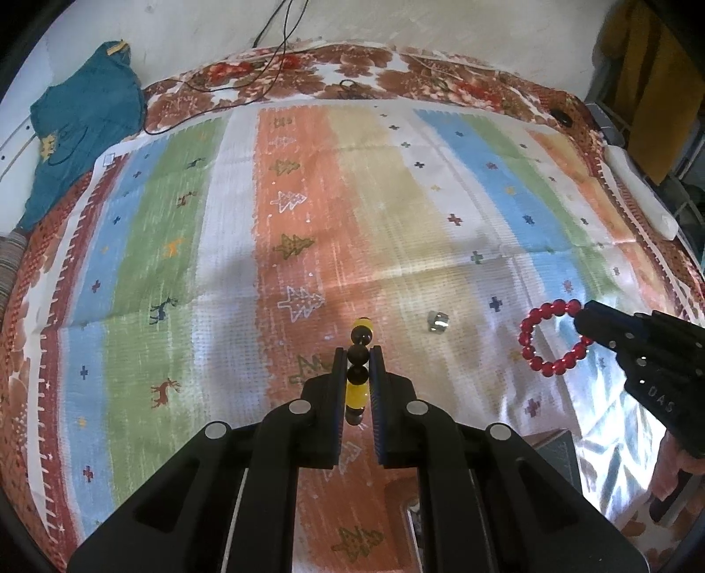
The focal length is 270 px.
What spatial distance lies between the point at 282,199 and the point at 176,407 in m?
0.25

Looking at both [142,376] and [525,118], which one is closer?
[142,376]

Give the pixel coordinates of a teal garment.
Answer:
(83,127)

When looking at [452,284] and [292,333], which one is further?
[452,284]

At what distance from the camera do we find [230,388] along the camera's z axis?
0.20m

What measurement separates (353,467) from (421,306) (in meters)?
0.16

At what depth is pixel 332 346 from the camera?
0.747 ft

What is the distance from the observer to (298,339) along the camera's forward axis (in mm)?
228

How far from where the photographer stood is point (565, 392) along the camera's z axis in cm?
21.3

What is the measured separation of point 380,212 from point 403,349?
0.16 meters

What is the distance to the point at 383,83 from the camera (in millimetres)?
519

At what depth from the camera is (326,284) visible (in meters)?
0.26

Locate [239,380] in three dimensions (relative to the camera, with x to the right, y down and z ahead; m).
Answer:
(-0.099, 0.075, 0.202)

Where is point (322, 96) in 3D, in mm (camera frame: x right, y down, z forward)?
(-75, -422, 474)

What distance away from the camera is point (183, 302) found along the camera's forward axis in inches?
8.92

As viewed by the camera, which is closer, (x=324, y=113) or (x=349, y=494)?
(x=349, y=494)

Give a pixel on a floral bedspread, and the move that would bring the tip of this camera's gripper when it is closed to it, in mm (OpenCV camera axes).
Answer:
(365,71), offset (22, -600, 398)

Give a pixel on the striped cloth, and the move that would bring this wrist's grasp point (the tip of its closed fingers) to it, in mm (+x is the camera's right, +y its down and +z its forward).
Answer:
(184,247), offset (-194, -84, 127)

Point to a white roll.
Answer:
(638,194)

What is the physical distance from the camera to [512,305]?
260 mm

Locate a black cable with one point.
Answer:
(265, 67)

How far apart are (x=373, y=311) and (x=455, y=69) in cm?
80.8
